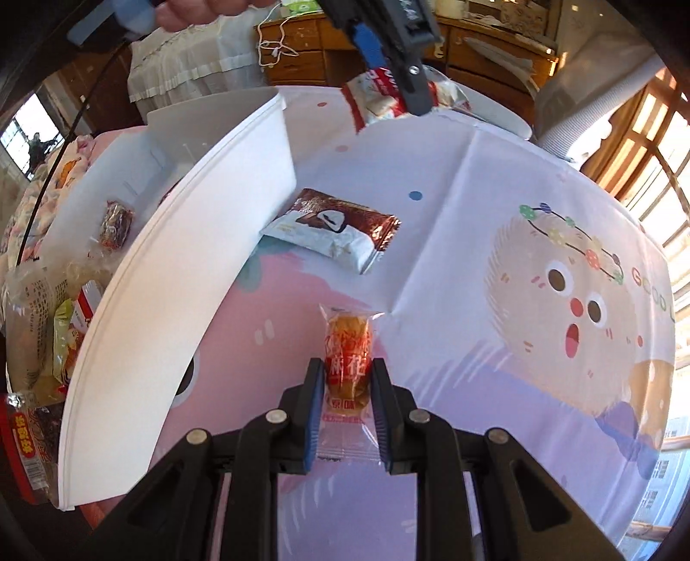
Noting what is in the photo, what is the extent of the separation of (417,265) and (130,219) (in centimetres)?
29.1

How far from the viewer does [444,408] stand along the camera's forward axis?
0.13 meters

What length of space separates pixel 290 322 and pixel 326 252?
4.9cm

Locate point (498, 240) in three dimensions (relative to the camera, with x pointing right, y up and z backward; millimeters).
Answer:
(111, 42, -166)

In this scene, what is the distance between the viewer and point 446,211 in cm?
18.0

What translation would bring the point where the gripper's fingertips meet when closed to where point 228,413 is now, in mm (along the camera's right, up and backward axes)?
(-73, -34, -10)

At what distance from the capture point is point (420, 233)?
0.570ft

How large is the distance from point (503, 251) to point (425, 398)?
0.12 meters

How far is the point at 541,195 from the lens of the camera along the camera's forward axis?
181 millimetres

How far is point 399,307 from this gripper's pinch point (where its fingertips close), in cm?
5.0

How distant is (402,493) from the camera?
0.369 feet

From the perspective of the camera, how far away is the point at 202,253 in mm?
126

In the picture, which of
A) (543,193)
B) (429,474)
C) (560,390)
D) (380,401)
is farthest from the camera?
(543,193)

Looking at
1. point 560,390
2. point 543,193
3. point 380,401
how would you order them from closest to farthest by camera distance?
point 380,401, point 560,390, point 543,193

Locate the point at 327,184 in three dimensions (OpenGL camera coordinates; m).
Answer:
(-0.015, 0.092, -0.201)

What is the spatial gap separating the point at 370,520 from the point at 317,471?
0.04 m

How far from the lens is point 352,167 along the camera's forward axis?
0.678ft

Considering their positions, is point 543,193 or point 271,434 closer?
point 271,434

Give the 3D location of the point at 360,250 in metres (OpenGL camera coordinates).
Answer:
(0.009, 0.028, -0.157)

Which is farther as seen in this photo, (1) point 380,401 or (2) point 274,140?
(2) point 274,140

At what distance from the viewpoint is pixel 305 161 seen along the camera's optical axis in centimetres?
21.7

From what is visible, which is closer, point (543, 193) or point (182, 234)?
point (182, 234)

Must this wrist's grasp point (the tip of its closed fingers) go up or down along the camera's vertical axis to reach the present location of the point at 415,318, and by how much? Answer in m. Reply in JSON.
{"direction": "up", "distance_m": 0.024}

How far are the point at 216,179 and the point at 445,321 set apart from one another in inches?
5.85

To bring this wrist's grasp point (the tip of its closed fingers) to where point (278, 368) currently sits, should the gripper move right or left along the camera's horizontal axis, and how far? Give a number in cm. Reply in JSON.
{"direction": "left", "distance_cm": 4.1}

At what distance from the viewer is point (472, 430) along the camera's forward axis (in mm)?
122

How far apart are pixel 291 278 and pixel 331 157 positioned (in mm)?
124
